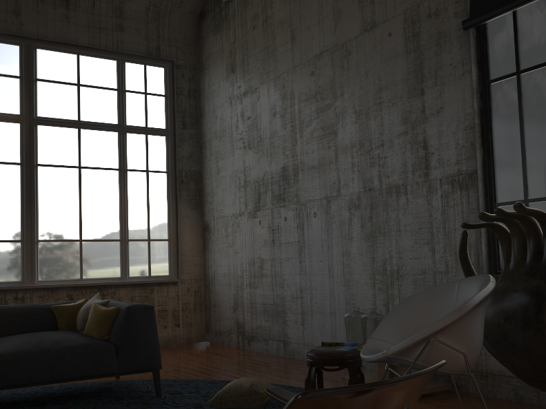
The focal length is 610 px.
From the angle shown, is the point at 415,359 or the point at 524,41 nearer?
the point at 415,359

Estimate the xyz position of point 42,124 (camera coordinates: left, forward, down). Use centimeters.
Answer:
(317, 838, -110)

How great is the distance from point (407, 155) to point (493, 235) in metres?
1.18

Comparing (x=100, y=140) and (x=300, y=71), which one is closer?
(x=300, y=71)

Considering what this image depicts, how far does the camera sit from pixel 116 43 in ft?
29.6

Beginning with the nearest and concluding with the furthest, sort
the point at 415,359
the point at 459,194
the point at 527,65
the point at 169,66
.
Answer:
the point at 415,359, the point at 527,65, the point at 459,194, the point at 169,66

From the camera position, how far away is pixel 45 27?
334 inches

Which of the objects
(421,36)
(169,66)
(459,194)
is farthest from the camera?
(169,66)

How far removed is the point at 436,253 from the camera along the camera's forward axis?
5498mm

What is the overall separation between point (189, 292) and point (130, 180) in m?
1.91

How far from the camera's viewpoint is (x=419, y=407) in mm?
4679

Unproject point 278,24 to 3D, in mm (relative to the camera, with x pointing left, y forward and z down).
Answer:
(-63, 7793, -2270)

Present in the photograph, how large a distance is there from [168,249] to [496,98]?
553 cm

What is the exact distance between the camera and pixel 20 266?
8.02 metres

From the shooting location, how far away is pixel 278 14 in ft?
25.5

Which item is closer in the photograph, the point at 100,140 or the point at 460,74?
the point at 460,74

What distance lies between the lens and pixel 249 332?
8189 millimetres

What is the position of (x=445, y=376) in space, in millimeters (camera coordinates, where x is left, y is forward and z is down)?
(-1518, 5370, 1525)

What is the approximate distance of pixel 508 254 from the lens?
4.43 m

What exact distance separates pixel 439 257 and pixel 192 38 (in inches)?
234

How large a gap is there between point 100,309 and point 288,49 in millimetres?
3992

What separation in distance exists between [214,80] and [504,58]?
16.5 ft

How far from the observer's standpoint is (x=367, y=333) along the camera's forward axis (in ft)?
17.8
